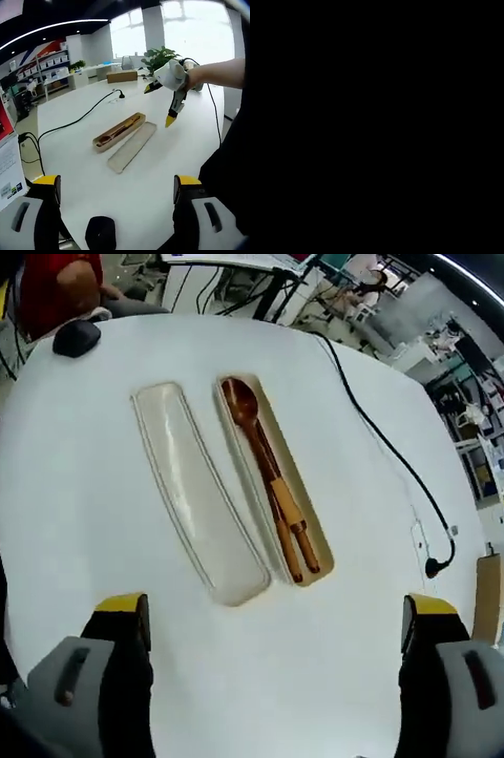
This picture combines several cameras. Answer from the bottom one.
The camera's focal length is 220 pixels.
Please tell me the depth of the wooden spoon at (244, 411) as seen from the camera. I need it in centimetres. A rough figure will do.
22

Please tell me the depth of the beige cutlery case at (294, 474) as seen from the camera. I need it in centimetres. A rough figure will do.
22

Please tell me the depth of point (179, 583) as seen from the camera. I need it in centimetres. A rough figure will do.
17

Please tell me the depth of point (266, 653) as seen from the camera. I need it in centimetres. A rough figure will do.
17

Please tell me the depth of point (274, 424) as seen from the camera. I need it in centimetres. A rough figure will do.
23

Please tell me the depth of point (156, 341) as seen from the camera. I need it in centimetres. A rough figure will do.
23

